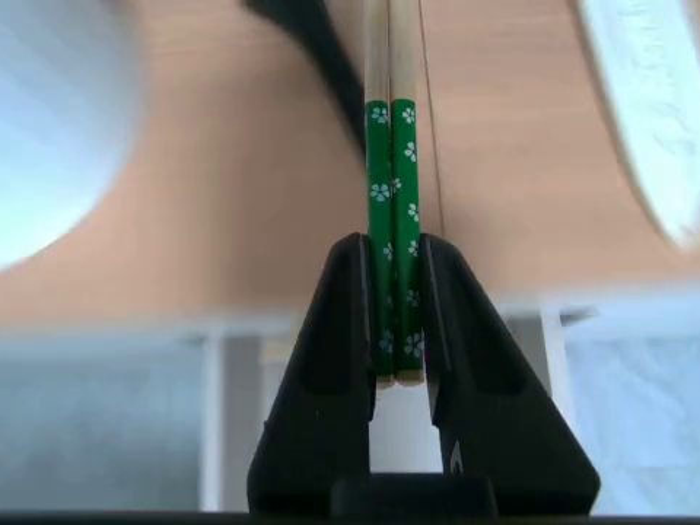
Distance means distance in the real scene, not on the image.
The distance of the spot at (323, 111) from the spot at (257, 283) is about 9.0 cm.
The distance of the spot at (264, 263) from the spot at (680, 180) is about 18.2 cm.
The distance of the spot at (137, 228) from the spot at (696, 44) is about 27.4 cm.
